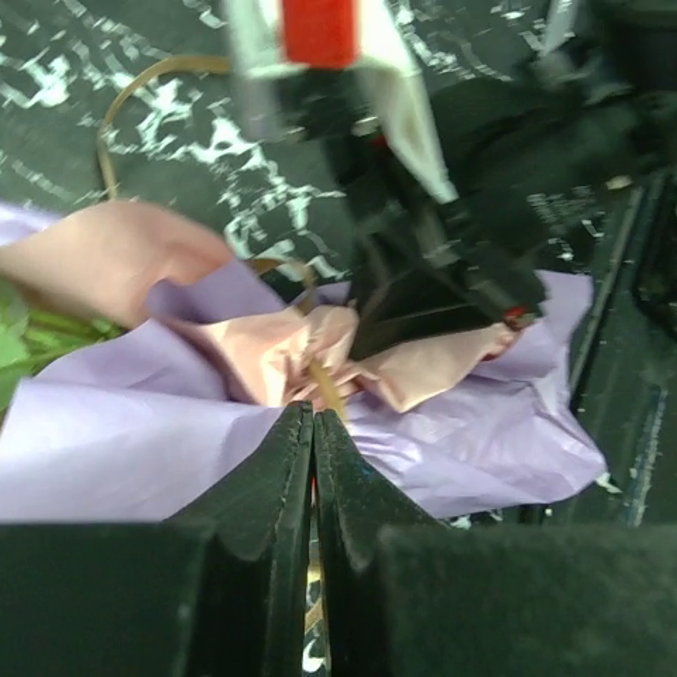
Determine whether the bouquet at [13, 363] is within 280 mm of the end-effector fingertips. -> Yep.
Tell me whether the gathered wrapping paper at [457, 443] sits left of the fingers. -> Nope.
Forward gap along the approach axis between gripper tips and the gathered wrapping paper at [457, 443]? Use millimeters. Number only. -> 73
